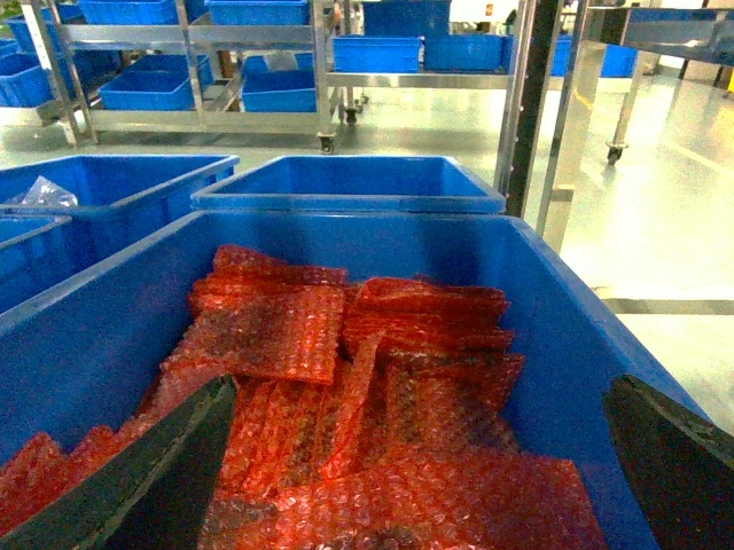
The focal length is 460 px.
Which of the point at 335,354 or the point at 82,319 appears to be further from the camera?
the point at 335,354

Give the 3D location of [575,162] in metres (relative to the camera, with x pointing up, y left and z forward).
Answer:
(0.194, -0.315, 0.720)

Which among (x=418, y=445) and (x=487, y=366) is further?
(x=487, y=366)

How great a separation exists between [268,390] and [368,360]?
7.7 centimetres

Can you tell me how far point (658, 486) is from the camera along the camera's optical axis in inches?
3.32

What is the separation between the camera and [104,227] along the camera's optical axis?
519mm

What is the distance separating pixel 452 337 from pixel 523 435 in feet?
0.325

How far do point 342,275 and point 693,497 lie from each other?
0.408 meters

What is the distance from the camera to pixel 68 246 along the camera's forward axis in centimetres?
48.6

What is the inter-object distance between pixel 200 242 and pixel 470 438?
32.5 cm

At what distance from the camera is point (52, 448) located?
0.252 metres

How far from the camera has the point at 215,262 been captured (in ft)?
1.545

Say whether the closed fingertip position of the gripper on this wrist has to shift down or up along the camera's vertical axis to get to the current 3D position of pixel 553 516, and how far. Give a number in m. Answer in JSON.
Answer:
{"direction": "down", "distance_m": 0.089}

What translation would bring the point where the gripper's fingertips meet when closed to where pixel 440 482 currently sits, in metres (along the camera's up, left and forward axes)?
(-0.077, -0.025, 0.131)

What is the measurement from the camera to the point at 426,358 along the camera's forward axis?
1.271 feet

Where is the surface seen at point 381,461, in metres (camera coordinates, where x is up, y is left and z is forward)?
(-0.106, -0.004, 0.276)

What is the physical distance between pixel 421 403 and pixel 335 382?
0.067 meters

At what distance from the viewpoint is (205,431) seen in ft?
0.279

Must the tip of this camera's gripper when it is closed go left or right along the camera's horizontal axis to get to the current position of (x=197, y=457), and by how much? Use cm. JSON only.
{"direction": "left", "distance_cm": 4.1}

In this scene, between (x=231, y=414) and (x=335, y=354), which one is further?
(x=335, y=354)

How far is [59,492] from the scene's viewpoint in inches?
9.05

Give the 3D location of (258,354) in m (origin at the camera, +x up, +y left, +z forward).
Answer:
(-0.055, 0.091, 0.363)

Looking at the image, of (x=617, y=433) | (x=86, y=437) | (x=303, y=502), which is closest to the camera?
(x=617, y=433)

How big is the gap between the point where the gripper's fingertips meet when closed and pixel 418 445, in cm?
22.5

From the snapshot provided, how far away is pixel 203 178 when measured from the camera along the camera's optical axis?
30.27 inches

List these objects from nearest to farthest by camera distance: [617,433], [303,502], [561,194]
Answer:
[617,433] → [303,502] → [561,194]

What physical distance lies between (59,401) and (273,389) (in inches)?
5.13
